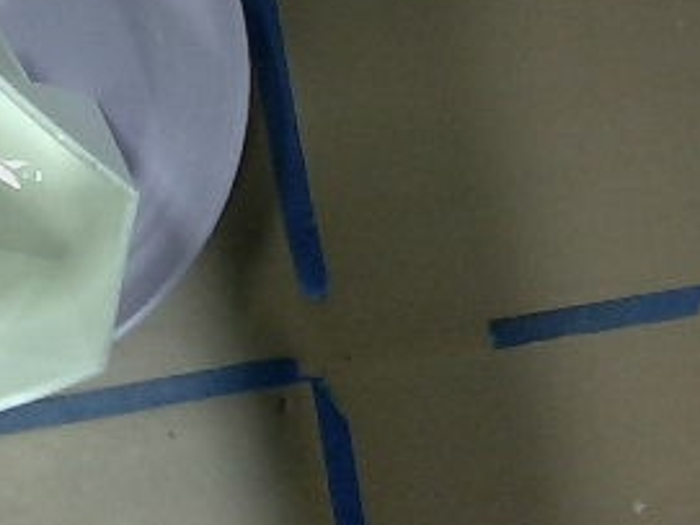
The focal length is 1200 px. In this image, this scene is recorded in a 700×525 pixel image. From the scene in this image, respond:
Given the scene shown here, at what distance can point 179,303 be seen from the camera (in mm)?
397

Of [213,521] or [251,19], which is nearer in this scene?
[251,19]

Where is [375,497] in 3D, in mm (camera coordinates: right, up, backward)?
(8, -79, -422)

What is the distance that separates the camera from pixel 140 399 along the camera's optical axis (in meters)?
0.404

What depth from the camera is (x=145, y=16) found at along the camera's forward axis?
0.365 meters

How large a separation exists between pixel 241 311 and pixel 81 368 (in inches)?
4.16

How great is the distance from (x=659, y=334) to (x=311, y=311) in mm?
116

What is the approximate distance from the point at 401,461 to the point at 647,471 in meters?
0.083

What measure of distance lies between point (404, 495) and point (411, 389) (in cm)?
3.8

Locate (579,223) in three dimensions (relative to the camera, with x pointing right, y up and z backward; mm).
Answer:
(74, 13, -405)

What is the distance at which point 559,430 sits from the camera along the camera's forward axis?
0.423 m

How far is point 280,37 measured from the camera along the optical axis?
0.377 metres

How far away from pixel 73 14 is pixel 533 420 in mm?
204

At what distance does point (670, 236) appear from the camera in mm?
410

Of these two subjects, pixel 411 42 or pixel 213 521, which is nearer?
pixel 411 42

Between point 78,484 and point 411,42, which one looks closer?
point 411,42

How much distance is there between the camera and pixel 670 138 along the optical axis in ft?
1.316

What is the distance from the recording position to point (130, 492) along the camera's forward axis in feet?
1.353

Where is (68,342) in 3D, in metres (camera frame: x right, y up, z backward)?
(-0.073, -0.021, -0.311)

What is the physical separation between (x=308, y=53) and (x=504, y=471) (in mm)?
157

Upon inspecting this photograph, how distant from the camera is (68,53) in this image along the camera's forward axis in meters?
0.367
